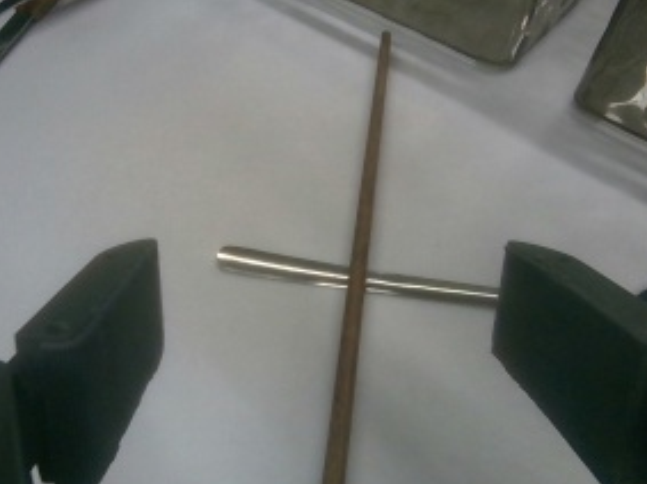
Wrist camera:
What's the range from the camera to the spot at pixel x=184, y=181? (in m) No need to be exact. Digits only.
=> 0.20
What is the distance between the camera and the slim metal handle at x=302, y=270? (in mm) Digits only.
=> 177
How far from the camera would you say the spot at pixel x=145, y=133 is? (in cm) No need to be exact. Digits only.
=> 22
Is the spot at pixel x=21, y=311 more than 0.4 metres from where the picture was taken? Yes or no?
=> no
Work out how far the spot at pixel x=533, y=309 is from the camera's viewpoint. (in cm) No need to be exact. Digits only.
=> 9
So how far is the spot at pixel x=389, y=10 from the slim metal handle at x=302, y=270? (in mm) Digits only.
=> 140
